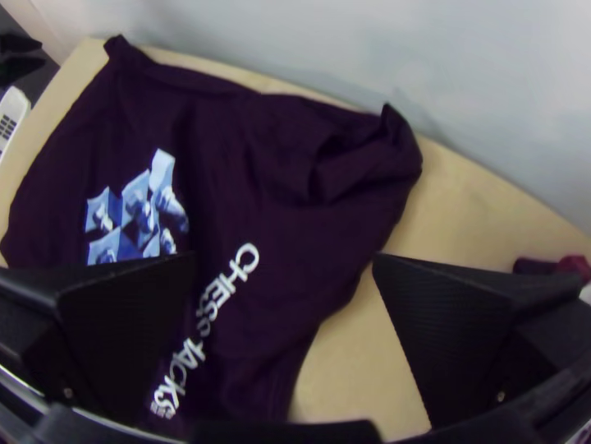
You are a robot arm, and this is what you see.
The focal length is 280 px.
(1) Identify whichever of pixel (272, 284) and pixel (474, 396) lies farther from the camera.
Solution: Pixel (272, 284), I'd say.
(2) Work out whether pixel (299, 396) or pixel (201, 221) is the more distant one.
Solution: Pixel (201, 221) is further away.
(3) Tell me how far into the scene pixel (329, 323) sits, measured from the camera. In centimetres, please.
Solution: Looks like 26.1 centimeters.
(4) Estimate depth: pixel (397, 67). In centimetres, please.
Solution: Close to 27.2 centimeters.
